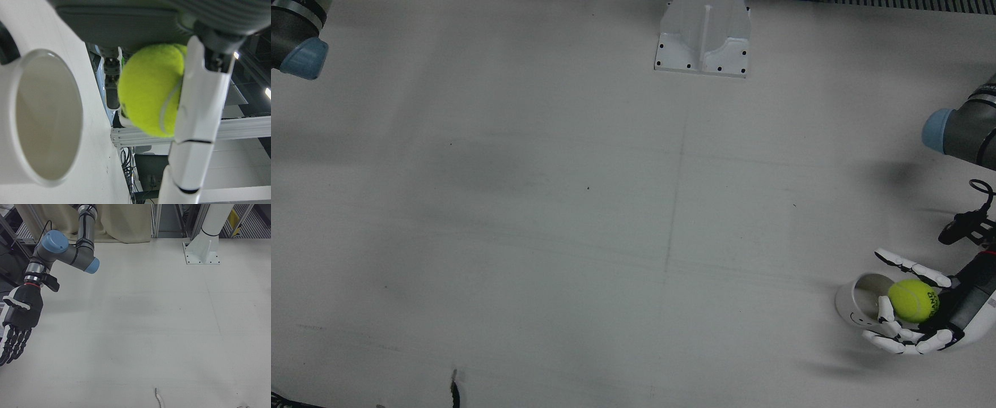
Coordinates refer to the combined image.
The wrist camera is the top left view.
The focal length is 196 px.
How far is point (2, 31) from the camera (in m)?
0.202
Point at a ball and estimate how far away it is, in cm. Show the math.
Location: (152, 91)
Edges: (142, 130), (156, 45)
Size in pixels = √((156 - 142)² + (130 - 45)²) = 86 px
Real size ≈ 4.7 cm
Depth = focal length · real size / size in pixels = 196 · 4.7 / 86 = 10.7 cm
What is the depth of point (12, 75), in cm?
14.7
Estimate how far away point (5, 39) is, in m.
0.200
